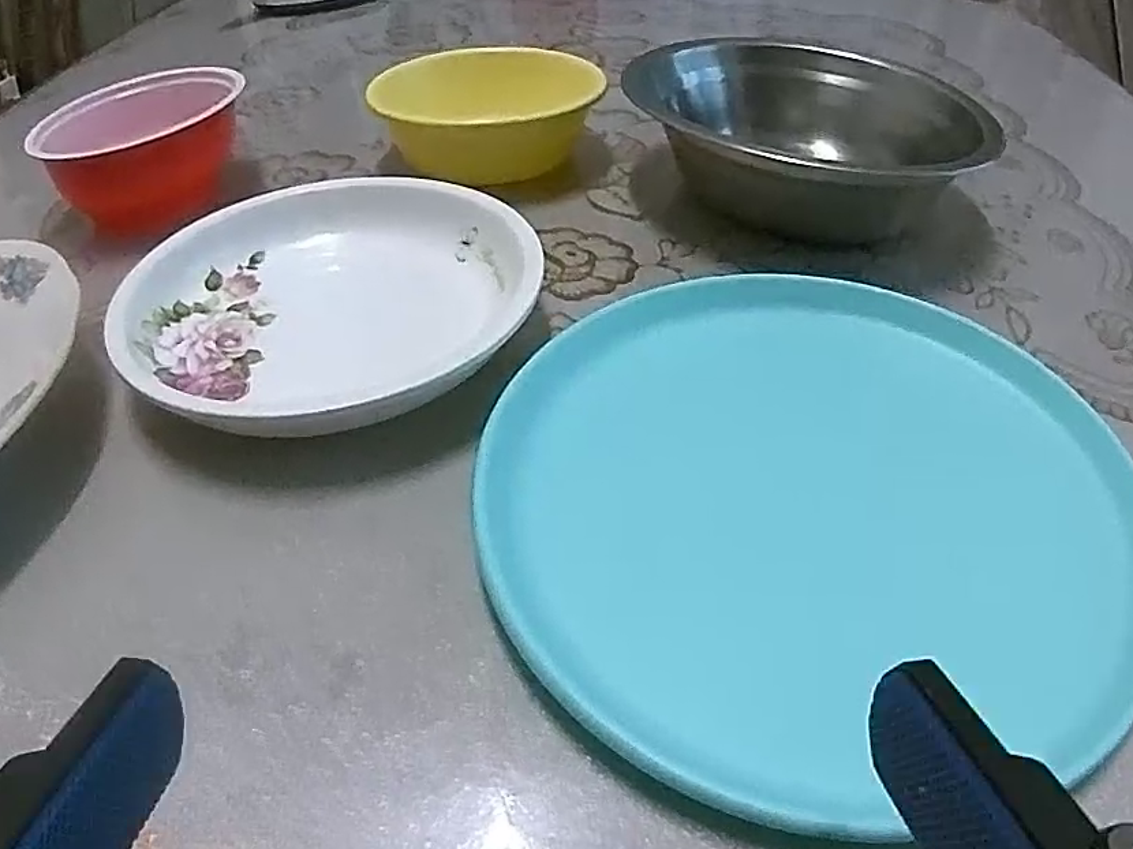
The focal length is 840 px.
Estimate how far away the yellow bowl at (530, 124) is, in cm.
37.5
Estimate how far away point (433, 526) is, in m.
0.226
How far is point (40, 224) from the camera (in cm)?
39.0
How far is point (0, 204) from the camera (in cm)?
42.1
